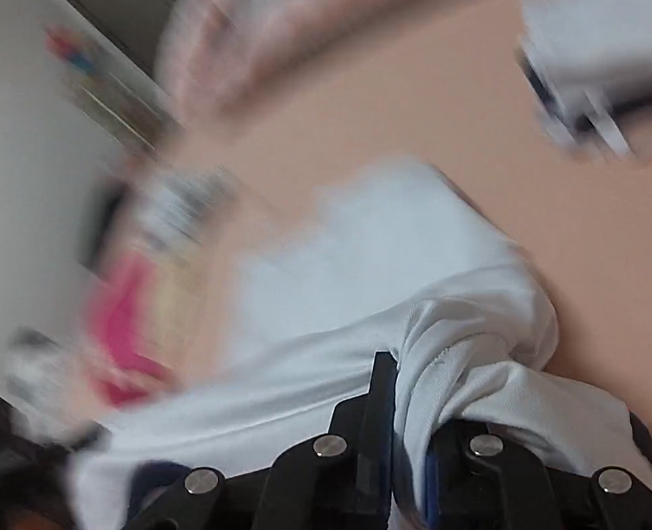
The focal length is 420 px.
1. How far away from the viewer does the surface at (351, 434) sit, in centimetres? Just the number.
9.0
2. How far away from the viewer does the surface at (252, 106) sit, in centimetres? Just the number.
100.6
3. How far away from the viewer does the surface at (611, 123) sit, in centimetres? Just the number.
24.1
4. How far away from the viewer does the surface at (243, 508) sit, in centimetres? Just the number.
6.8
